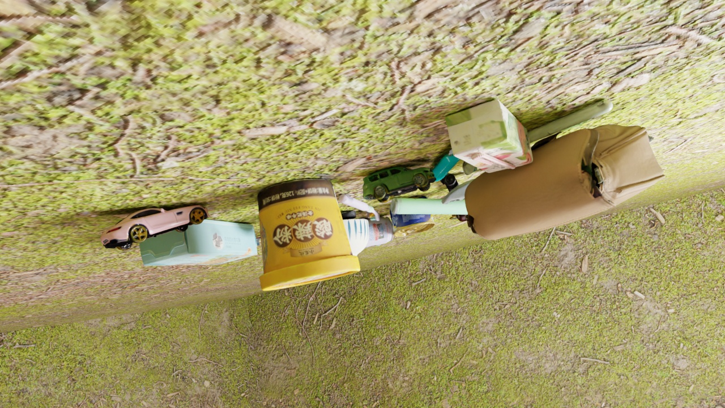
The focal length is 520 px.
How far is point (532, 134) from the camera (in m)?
0.58
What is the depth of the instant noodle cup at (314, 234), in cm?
62.4
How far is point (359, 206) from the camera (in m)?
0.80
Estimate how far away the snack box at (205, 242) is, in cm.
73.7
